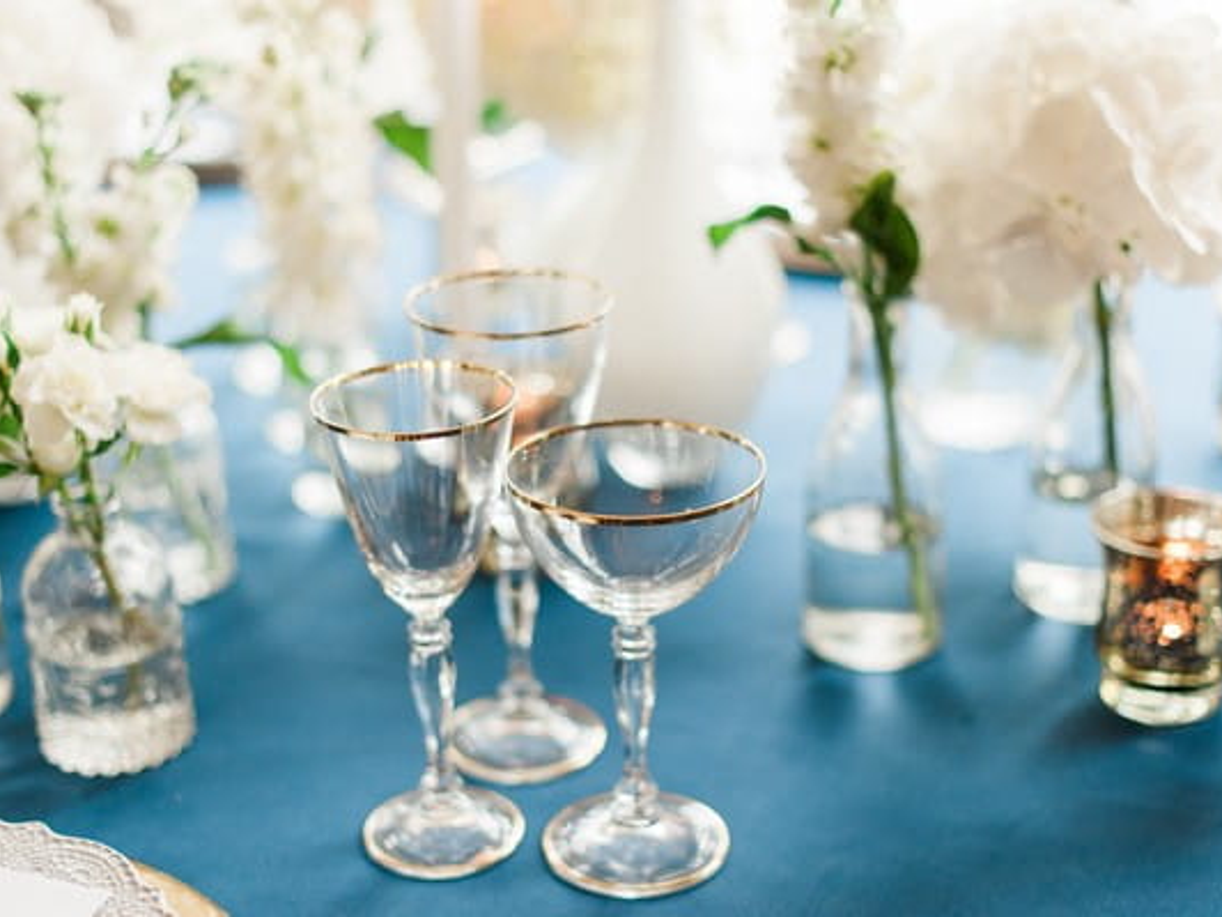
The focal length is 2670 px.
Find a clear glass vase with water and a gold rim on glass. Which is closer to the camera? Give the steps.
Clear glass vase with water: at (871, 520), depth ≈ 107.9 cm
Gold rim on glass: at (651, 515), depth ≈ 87.9 cm
Comparison: 87.9 < 107.9
Answer: gold rim on glass
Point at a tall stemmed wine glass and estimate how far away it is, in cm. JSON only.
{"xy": [421, 568], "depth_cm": 92.9}
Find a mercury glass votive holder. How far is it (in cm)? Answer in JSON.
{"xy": [1170, 600], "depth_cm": 101.3}
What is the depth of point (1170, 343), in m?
1.36
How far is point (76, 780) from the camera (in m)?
1.00
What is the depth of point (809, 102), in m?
0.98
